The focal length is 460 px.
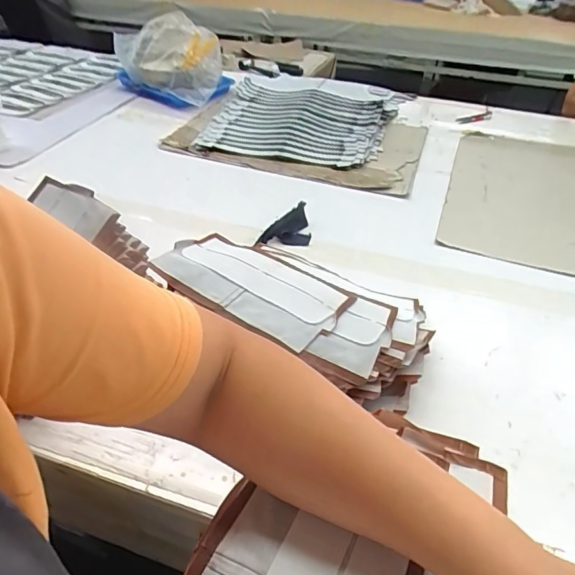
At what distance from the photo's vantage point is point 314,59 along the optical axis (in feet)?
5.340

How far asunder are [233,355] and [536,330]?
1.573ft

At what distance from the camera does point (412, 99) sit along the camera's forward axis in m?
1.207

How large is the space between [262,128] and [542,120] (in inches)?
26.01

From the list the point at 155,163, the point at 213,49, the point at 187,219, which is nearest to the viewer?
the point at 187,219

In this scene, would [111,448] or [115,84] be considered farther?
[115,84]

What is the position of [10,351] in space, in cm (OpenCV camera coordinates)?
(-11.9, 2.7, 19.9)

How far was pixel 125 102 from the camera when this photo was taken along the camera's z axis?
1150mm

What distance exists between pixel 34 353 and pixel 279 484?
6.42 inches

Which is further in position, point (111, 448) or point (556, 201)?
point (556, 201)

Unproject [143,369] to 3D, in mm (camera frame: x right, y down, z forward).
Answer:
(-78, 45, 252)

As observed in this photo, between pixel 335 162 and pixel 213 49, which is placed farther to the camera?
pixel 213 49

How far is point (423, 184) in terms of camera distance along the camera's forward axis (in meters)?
0.929

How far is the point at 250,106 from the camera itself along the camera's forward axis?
1114mm

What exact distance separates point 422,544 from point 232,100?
1.100 metres

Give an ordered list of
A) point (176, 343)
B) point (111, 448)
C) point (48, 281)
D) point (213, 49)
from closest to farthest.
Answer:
point (48, 281) < point (176, 343) < point (111, 448) < point (213, 49)

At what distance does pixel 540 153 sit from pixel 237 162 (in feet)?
2.151

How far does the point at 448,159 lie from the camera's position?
38.43 inches

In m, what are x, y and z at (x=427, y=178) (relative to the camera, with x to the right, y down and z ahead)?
(0.286, -0.224, 0.950)

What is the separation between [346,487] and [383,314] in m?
0.293

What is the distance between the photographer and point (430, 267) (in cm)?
73.9

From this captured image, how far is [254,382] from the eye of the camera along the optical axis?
290mm

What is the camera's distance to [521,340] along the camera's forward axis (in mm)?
602
